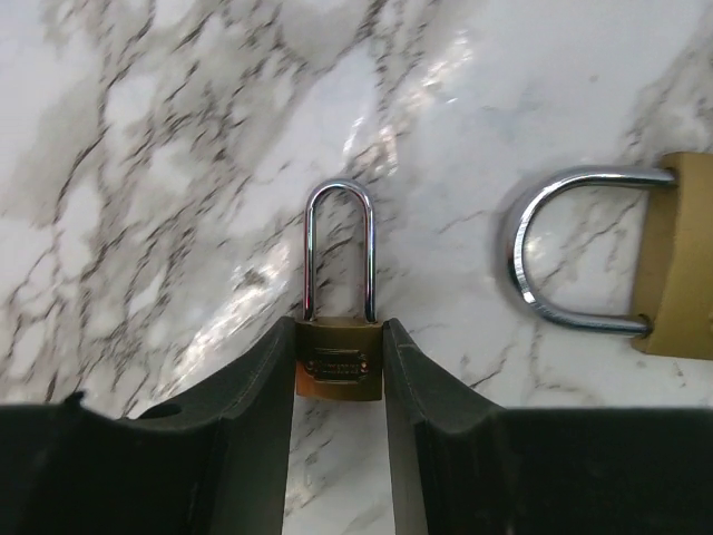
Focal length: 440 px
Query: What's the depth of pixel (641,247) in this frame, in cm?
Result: 15 centimeters
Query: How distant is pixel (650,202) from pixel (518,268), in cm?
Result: 5 centimeters
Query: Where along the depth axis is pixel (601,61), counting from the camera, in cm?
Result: 14 centimeters
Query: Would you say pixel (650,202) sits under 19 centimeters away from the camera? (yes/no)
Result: yes
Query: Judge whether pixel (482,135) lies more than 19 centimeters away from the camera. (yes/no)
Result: no
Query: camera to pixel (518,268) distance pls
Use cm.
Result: 15 centimeters
